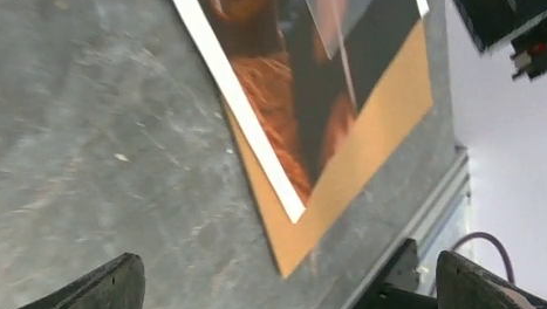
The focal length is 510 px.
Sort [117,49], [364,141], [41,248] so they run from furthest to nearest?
1. [364,141]
2. [117,49]
3. [41,248]

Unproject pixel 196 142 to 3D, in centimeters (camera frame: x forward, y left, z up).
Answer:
(29.9, 4.5, 0.7)

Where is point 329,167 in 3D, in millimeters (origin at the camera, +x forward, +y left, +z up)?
(407, -45, -11)

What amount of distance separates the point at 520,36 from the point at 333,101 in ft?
0.510

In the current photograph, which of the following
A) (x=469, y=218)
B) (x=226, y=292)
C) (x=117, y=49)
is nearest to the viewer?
(x=117, y=49)

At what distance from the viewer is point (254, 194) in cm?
33.8

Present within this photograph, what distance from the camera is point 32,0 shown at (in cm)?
22.0

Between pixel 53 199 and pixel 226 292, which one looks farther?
pixel 226 292

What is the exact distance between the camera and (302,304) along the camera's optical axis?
15.72 inches

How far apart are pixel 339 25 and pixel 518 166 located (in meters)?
0.397

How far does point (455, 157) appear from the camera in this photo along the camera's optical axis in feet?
2.185

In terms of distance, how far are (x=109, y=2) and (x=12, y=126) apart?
0.247 feet

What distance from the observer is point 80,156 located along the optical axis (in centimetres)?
24.0

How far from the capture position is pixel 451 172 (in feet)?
2.155

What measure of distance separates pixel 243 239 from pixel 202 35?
0.132 m

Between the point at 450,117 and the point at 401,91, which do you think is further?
the point at 450,117

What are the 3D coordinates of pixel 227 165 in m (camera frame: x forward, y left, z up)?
(0.320, 0.028, -0.007)

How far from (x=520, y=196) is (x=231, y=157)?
0.514 meters

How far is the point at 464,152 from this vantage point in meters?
0.692

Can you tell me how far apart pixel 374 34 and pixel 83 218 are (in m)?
0.307

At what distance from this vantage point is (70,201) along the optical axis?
0.780ft

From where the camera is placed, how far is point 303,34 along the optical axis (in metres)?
0.369
